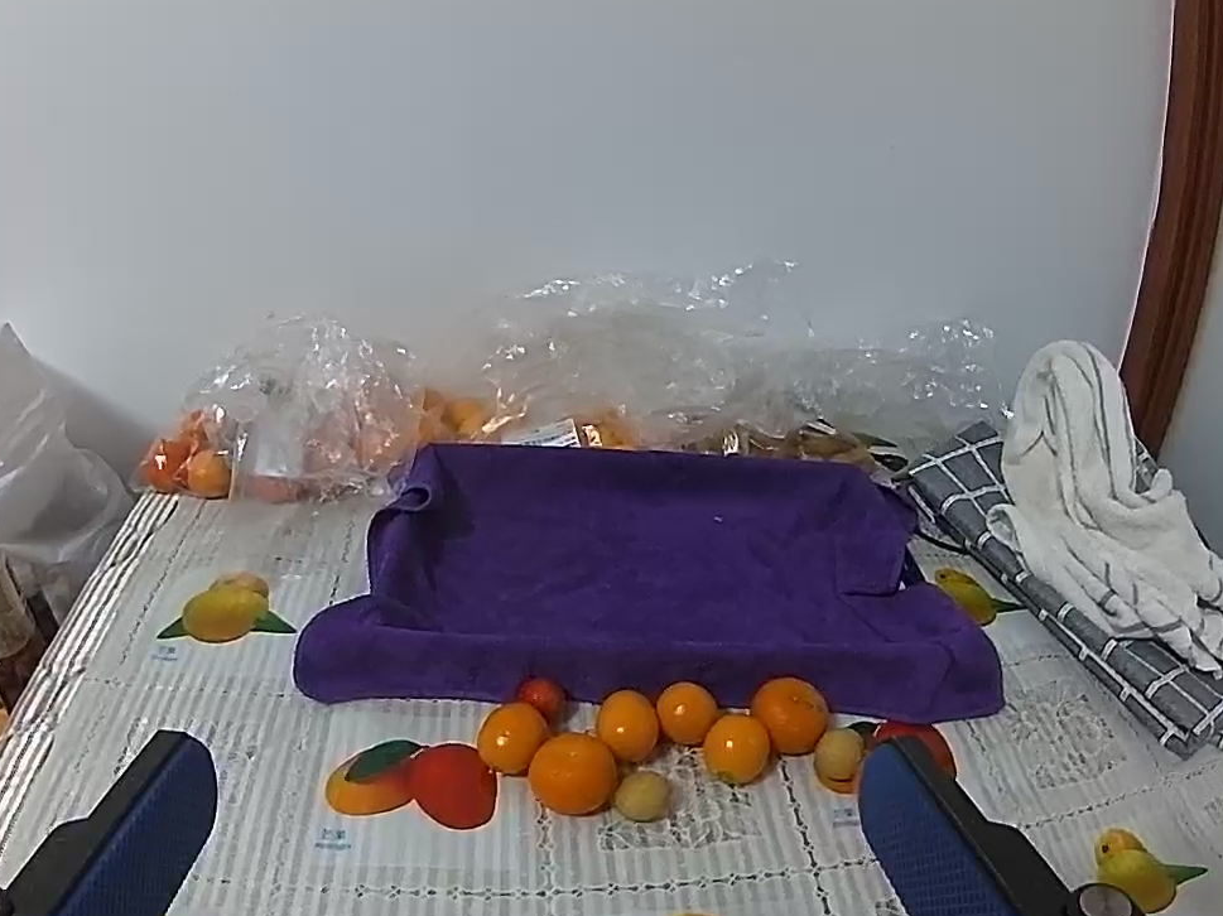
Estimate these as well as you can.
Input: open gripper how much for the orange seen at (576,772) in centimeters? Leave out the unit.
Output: 4.1
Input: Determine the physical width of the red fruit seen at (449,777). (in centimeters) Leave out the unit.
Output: 4.1
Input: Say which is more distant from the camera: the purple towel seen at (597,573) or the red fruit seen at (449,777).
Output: purple towel
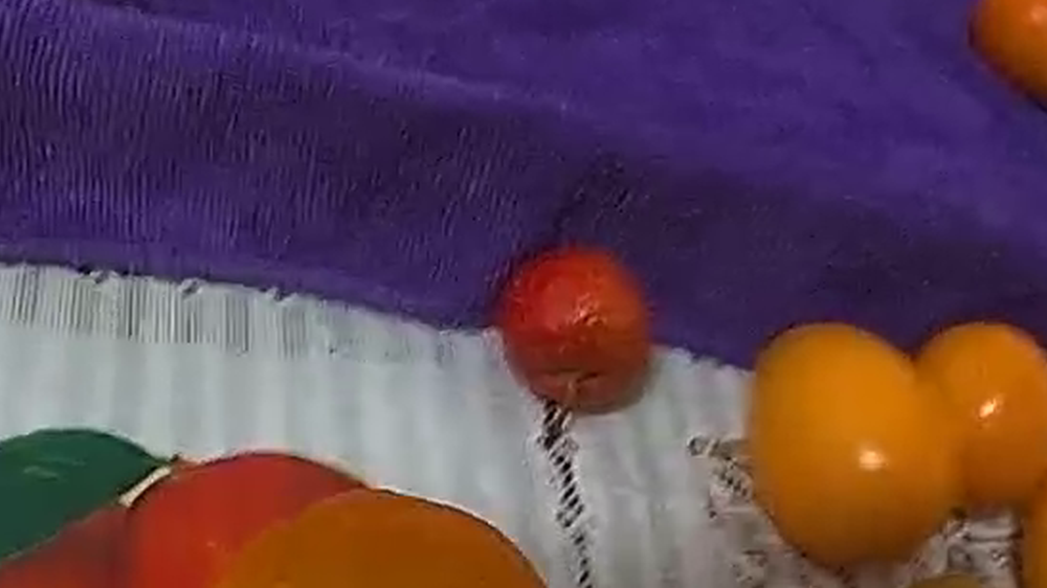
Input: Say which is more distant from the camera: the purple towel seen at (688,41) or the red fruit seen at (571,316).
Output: purple towel
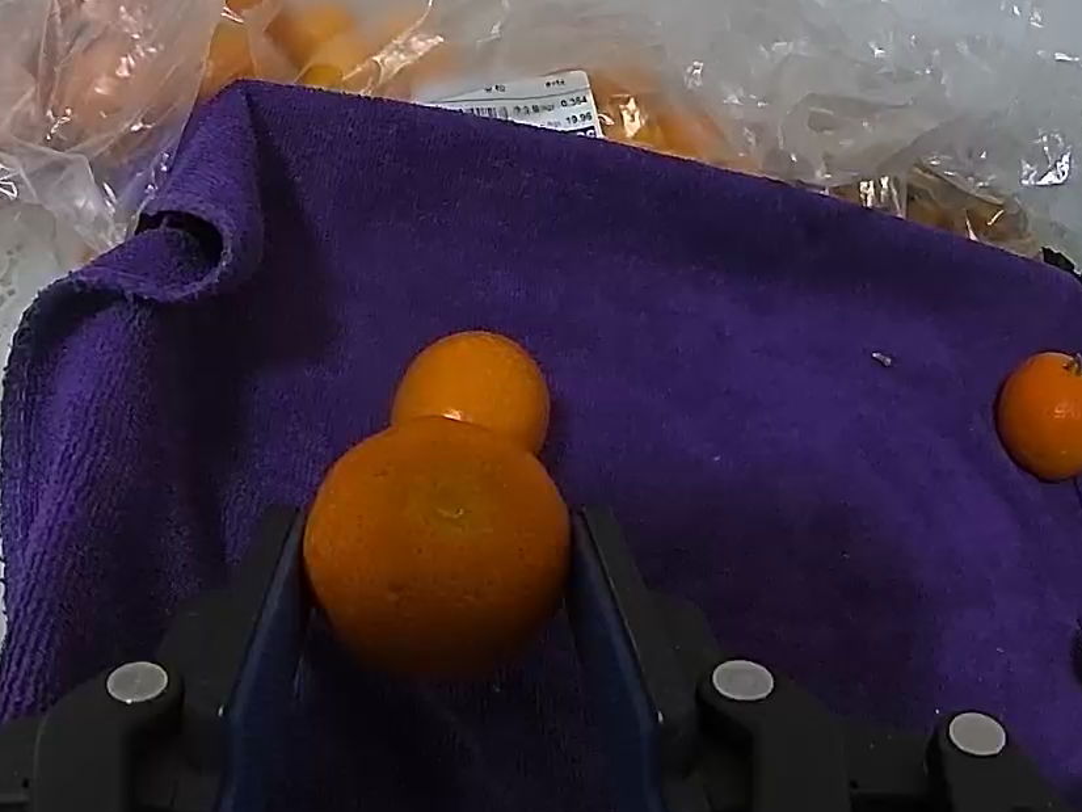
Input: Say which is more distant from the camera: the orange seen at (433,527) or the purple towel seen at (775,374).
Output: purple towel
